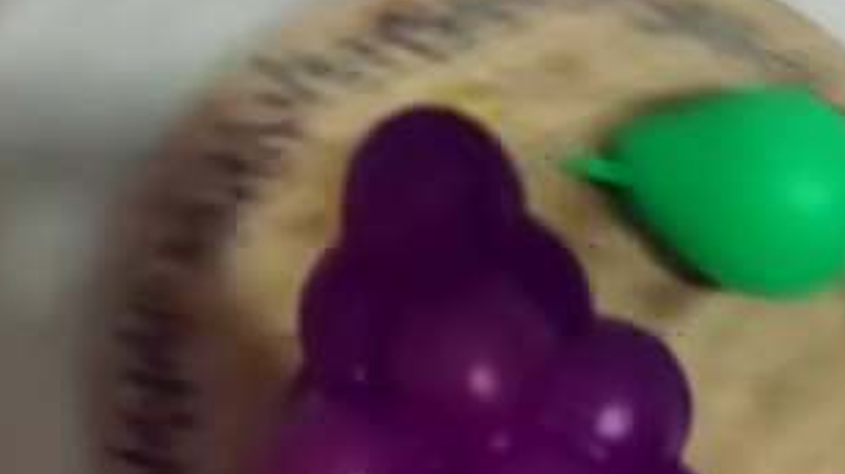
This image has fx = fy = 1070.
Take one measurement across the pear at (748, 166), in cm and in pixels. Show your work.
Real size: about 7.3 cm
Edges: (681, 261), (804, 88)
Apparent size = sqrt((804 - 681)^2 + (261 - 88)^2) = 212 px
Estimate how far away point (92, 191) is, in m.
0.350
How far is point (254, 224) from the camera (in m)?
0.352
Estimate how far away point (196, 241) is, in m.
0.352
